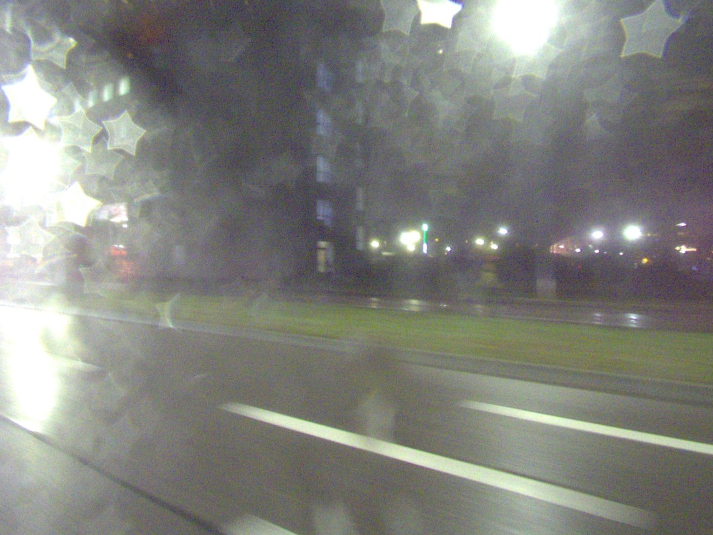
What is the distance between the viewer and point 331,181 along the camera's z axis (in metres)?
50.2

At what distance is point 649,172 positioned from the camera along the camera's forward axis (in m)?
20.9

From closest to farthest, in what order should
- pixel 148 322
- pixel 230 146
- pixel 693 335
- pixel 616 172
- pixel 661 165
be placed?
pixel 693 335 → pixel 148 322 → pixel 661 165 → pixel 616 172 → pixel 230 146

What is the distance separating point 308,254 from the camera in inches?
1861

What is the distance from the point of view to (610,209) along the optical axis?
69.8 feet

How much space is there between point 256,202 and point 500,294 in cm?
2253

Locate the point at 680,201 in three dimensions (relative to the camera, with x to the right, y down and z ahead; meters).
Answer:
(11.43, -2.33, 20.89)

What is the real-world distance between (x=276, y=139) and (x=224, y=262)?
35.6ft

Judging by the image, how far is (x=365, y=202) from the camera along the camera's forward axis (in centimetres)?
5509

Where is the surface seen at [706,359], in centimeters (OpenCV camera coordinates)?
(395, 101, 679)

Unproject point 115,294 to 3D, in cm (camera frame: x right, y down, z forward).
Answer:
(-819, 91, 1752)

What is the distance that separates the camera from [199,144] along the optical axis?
4358 centimetres

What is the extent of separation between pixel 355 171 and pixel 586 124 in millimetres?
33803

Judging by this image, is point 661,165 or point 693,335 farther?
point 661,165

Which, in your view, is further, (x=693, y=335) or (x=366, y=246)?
(x=366, y=246)

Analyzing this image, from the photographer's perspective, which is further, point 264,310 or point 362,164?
point 362,164

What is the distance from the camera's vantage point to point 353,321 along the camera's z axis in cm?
1071

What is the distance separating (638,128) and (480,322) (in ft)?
46.1

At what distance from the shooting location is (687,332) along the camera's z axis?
939 centimetres

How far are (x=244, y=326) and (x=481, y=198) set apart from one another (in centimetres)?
1638

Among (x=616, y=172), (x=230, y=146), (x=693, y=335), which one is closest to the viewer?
(x=693, y=335)

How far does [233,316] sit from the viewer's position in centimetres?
1096

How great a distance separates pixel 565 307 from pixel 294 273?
93.9ft
